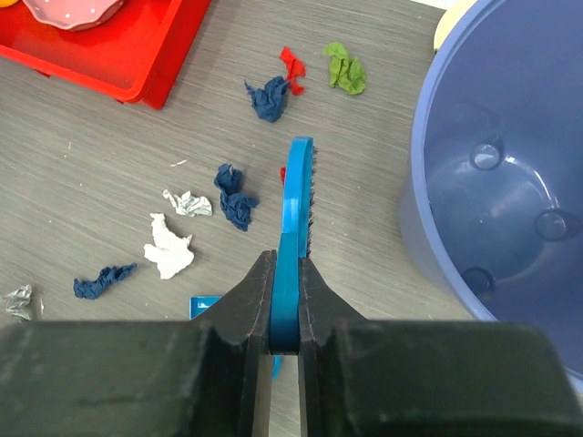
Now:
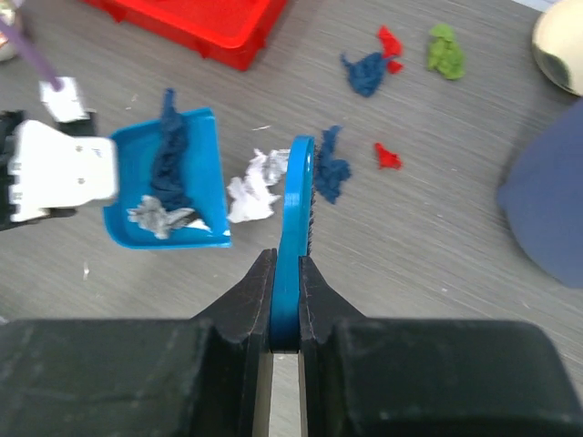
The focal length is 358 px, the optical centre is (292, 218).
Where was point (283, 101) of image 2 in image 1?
[197, 135]
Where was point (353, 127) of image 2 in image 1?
[261, 154]
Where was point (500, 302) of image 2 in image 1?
[405, 316]
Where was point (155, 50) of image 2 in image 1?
[83, 98]
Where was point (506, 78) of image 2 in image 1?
[410, 86]
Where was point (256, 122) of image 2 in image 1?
[174, 158]
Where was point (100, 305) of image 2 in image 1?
hidden
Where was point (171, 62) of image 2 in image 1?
[98, 108]
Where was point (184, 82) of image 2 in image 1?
[110, 126]
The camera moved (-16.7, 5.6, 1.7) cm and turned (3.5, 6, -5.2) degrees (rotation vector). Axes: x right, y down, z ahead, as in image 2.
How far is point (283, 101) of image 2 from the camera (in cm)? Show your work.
Same point in image 1: (197, 135)
Lens distortion: small
With the camera's turn undone = (197, 135) rotated by (-3.5, -6, 5.2) degrees = (164, 145)
Parallax in x = 164 - 283 = -119 px
Pixels from centre = 164 - 292 = -128 px
Depth = (focal length * move right - pixels from centre * move ahead) / parallax = (358 * (-16.7) - (-128) * 1.7) / (-119) = (-5978.6 - (-217.6)) / (-119) = -5761 / (-119) = 48.4 cm
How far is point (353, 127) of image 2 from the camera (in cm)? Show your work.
Same point in image 1: (261, 154)
Lens distortion: small
With the camera's turn undone = (261, 154) rotated by (-3.5, -6, 5.2) degrees = (228, 171)
Parallax in x = 228 - 353 = -125 px
Pixels from centre = 228 - 292 = -64 px
Depth = (focal length * move right - pixels from centre * move ahead) / parallax = (358 * (-16.7) - (-64) * 1.7) / (-125) = (-5978.6 - (-108.8)) / (-125) = -5869.8 / (-125) = 47.0 cm
